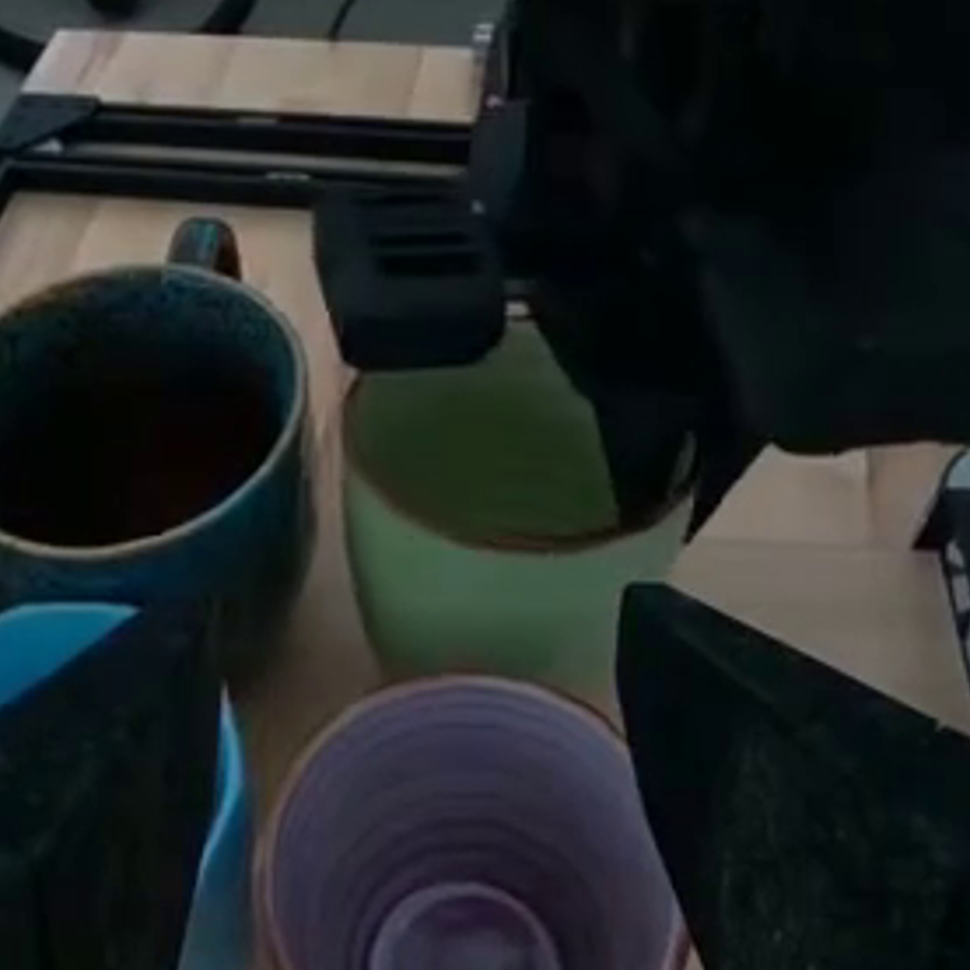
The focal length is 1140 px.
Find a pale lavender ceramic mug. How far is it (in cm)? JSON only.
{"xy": [474, 929], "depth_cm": 28.7}
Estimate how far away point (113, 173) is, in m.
0.751
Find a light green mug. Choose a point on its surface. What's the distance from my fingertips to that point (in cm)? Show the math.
Where the fingertips would meet: at (442, 646), depth: about 11.0 cm
Light green mug: at (495, 558), depth: about 25.3 cm
Ahead = object depth - fingertip depth = 25.3 - 11.0 = 14.3 cm
Right of the fingertips: about 2.5 cm
Down from the fingertips: about 0.6 cm
Straight-line distance = sqrt(ahead^2 + right^2 + down^2) = sqrt(14.3^2 + 2.5^2 + 0.6^2) = 14.5 cm
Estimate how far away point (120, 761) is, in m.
0.071
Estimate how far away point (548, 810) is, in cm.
26.0
